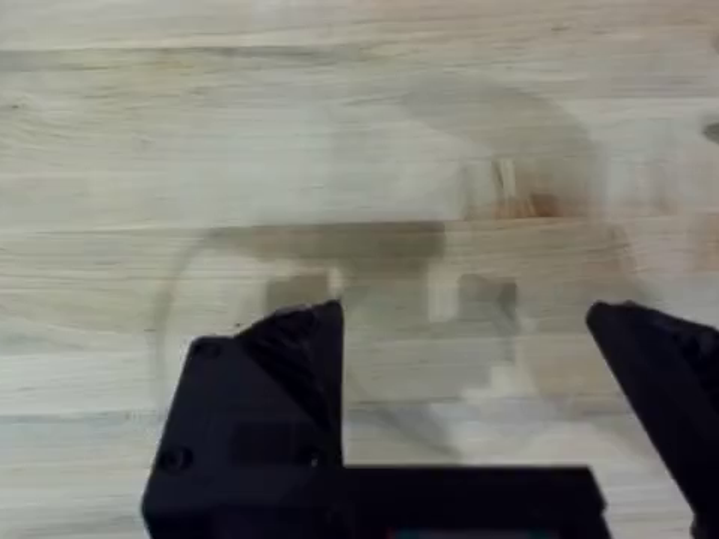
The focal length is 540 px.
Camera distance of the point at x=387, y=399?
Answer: 42.0 centimetres or so.
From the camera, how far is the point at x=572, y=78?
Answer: 43.1 centimetres, roughly.
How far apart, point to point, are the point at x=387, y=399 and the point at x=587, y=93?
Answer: About 28.4 centimetres apart.
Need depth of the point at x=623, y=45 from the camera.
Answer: I'd estimate 43.3 centimetres.
